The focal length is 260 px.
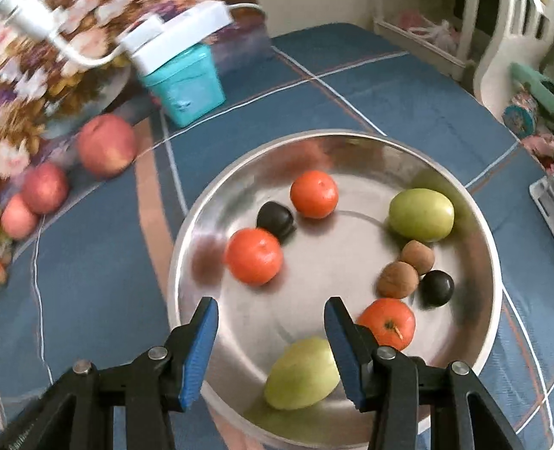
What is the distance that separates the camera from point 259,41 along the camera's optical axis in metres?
0.314

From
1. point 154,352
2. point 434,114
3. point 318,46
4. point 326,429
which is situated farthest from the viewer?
point 318,46

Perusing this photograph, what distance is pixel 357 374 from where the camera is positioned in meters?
0.067

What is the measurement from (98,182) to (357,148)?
11.91 inches

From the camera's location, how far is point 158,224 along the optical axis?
22.4 centimetres

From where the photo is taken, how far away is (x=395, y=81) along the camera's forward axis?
280 millimetres

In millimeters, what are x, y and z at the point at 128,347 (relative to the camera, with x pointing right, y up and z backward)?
(-126, -104, -179)

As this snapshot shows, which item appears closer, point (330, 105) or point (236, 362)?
point (236, 362)

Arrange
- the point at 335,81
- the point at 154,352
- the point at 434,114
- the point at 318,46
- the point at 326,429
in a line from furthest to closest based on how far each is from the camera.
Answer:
1. the point at 318,46
2. the point at 335,81
3. the point at 434,114
4. the point at 326,429
5. the point at 154,352

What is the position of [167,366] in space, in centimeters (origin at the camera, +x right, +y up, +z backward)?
(-3.3, -4.3, -6.6)

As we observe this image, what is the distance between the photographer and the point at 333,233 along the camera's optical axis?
7.93 inches

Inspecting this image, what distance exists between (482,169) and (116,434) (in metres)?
0.432

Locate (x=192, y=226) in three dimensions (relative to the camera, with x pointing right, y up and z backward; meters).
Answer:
(-0.062, -0.001, -0.187)

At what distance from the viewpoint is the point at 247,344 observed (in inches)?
6.78

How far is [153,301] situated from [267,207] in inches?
4.81

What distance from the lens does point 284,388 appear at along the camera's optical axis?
0.129 m

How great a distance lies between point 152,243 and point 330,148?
17.6cm

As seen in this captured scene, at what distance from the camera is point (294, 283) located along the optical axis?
18.9 centimetres

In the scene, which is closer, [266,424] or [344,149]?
[266,424]

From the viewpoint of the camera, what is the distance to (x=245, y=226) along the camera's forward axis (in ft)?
0.693

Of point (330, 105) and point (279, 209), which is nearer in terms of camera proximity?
point (279, 209)

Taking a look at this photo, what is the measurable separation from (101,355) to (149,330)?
6.5cm

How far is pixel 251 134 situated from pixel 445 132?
8.38 inches
